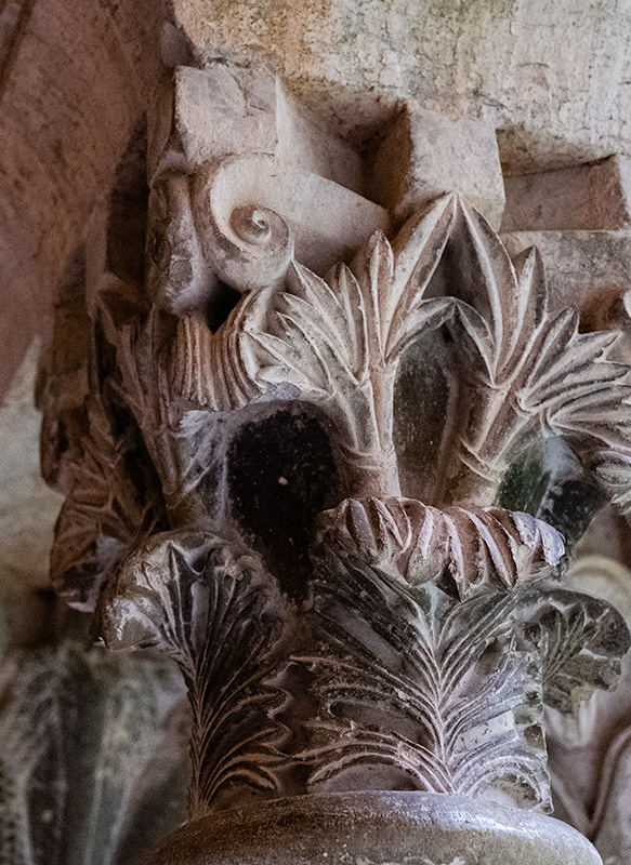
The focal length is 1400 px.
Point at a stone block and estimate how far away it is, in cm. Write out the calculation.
Location: (437, 163)
Opposite edges: (372, 156), (500, 170)
Span in pixels = sqrt((500 - 372)^2 + (170 - 156)^2) = 129 px
Actual span ≈ 10.4 cm
Distance from the camera = focal length * actual span / span in pixels = 1400 * 10.4 / 129 = 112.9 cm
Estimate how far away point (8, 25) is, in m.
1.278
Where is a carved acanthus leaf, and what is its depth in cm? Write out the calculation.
Location: (209, 649)
Opposite edges: (170, 532), (267, 794)
Span in pixels = sqrt((267 - 170)^2 + (794 - 532)^2) = 279 px
Actual span ≈ 22.3 cm
Distance from the camera = focal length * actual span / span in pixels = 1400 * 22.3 / 279 = 111.9 cm
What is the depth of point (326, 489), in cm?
111.4
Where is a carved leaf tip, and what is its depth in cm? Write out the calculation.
Location: (445, 543)
Opposite edges: (321, 528), (560, 558)
Span in pixels = sqrt((560 - 321)^2 + (558 - 528)^2) = 241 px
Actual span ≈ 17.3 cm
Distance from the camera = focal length * actual span / span in pixels = 1400 * 17.3 / 241 = 100.5 cm
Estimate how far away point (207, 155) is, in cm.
106.7
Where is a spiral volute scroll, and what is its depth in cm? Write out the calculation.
Location: (241, 228)
Opposite edges: (219, 167), (264, 288)
Span in pixels = sqrt((264 - 219)^2 + (288 - 167)^2) = 129 px
Actual span ≈ 9.7 cm
Distance from the camera = focal length * actual span / span in pixels = 1400 * 9.7 / 129 = 105.3 cm
